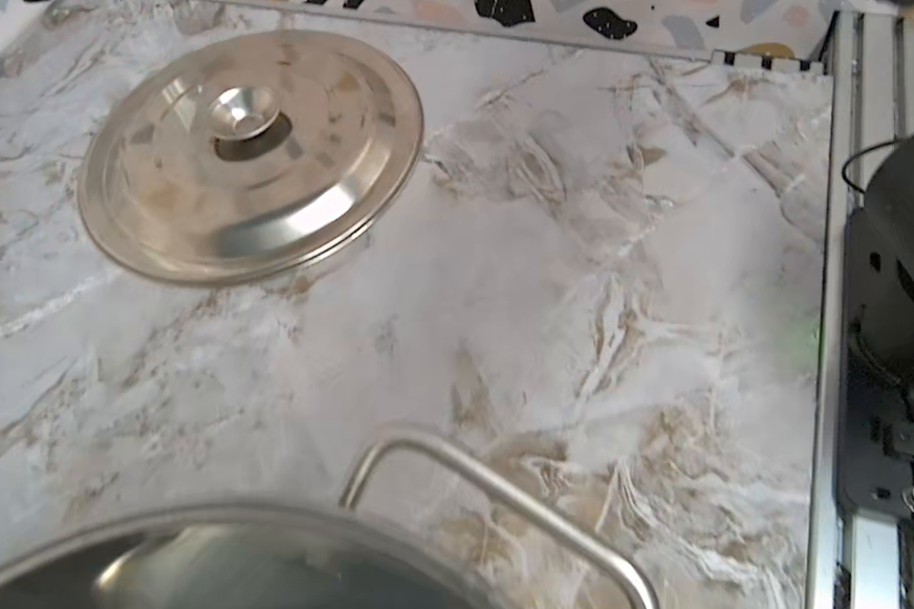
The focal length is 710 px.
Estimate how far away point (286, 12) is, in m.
0.634
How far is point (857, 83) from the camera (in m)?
0.539
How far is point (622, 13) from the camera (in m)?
0.630
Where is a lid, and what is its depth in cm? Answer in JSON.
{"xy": [253, 157], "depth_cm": 50.9}
